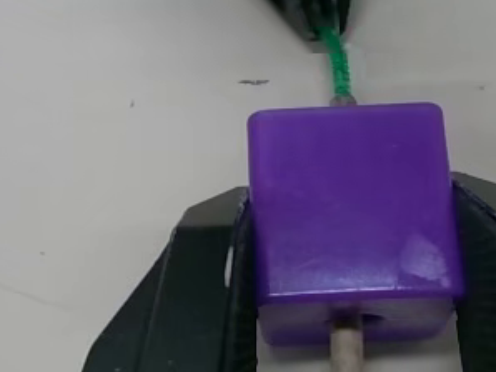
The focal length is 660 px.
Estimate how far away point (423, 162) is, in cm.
9.0
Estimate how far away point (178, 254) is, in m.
0.074
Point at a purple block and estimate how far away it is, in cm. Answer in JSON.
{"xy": [350, 184], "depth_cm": 8.9}
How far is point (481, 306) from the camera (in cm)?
7.8
